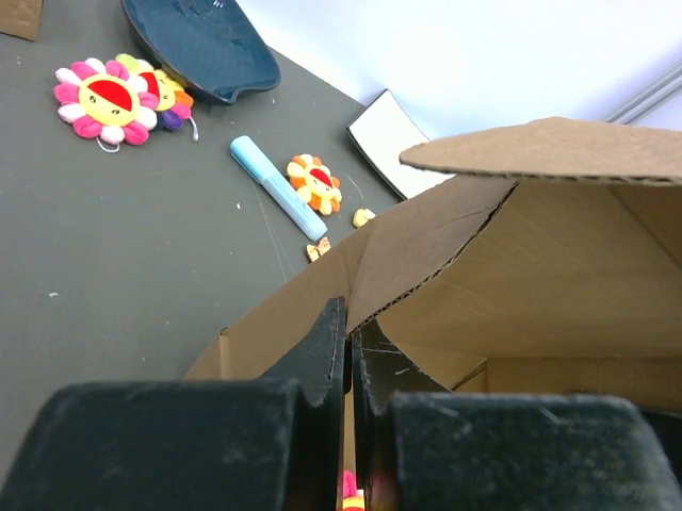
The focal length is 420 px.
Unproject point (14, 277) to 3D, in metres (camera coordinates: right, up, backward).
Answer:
(-0.179, -0.011, -0.221)

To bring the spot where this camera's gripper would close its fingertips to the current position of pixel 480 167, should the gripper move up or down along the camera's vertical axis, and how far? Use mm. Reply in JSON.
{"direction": "up", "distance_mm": 35}

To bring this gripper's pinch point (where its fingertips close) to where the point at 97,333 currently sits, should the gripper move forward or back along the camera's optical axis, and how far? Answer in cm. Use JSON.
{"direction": "forward", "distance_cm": 8.4}

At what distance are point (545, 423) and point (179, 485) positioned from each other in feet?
0.09

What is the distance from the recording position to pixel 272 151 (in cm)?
42.8

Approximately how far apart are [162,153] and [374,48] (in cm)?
40.0

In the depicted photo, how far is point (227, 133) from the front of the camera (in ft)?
1.30

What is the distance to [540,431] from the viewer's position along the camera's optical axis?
31 millimetres

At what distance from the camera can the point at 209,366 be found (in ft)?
0.78

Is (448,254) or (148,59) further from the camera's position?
(148,59)

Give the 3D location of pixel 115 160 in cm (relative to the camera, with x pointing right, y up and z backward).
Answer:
(-16.8, 7.0, -30.1)

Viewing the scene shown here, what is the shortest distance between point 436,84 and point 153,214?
528 millimetres

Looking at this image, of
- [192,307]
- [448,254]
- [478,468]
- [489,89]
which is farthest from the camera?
[489,89]

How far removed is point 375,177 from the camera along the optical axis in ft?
1.78

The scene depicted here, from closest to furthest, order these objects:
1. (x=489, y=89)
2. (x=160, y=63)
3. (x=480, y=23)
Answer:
1. (x=160, y=63)
2. (x=480, y=23)
3. (x=489, y=89)

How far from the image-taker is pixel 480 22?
59.6cm

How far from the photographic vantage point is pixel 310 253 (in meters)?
0.38

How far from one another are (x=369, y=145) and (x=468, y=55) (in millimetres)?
248

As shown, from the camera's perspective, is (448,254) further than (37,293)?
No

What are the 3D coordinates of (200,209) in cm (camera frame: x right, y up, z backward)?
(-11.5, 3.7, -32.8)

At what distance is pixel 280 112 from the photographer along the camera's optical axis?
0.48 m

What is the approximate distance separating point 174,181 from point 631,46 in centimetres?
73.2

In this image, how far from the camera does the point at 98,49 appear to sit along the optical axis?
348 millimetres

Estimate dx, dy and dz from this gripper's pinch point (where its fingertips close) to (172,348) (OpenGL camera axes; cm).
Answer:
(-10.9, -3.8, -10.6)

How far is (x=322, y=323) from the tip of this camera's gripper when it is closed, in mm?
31

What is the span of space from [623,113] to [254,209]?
0.74 metres
